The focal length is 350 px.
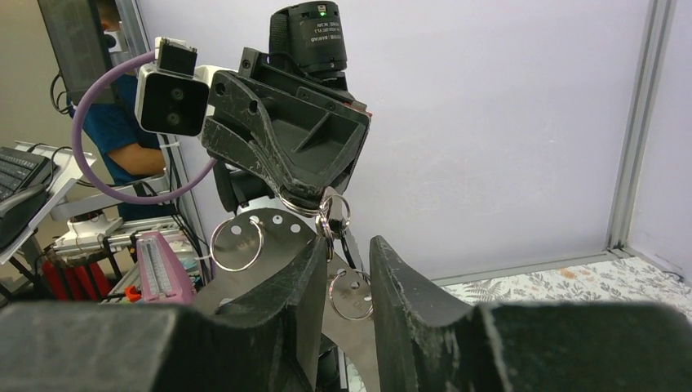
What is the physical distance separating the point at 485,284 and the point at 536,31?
0.539m

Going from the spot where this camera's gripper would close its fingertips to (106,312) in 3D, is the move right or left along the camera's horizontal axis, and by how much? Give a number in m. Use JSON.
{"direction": "left", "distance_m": 0.023}

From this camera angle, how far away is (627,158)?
2.657ft

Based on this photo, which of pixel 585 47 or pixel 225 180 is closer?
pixel 225 180

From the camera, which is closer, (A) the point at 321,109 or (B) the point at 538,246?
(A) the point at 321,109

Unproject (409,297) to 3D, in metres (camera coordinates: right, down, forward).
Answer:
(0.014, 0.023, 0.083)

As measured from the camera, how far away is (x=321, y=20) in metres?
0.275

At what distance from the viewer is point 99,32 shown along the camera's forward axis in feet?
1.695

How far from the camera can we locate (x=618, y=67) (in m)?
0.748

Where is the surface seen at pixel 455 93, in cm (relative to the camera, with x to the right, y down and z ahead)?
(22.5, -22.5, 74.5)

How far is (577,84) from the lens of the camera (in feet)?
2.477

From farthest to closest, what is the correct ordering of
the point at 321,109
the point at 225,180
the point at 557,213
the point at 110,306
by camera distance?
the point at 557,213 > the point at 225,180 > the point at 321,109 > the point at 110,306

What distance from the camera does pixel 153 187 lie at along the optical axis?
2.378 feet

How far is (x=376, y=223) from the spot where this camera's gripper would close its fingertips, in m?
0.693

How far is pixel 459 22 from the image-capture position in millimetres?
696

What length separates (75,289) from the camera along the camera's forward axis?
6.486 feet

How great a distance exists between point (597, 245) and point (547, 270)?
22.5cm

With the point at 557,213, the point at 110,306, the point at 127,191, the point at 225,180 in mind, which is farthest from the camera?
the point at 557,213

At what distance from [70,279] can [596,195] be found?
2478 millimetres

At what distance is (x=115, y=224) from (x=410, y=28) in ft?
3.861

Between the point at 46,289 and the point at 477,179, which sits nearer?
the point at 477,179

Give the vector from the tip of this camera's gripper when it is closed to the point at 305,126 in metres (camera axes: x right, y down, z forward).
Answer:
(-0.026, -0.064, 0.071)

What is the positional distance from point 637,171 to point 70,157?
1.139 metres

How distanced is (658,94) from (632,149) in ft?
0.402

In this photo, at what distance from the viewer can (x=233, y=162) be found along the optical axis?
0.722ft

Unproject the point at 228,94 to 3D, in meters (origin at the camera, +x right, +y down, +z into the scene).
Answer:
(-0.075, -0.065, 0.217)

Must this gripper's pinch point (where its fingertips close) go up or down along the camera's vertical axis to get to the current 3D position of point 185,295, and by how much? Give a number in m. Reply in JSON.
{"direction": "down", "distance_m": 0.190}
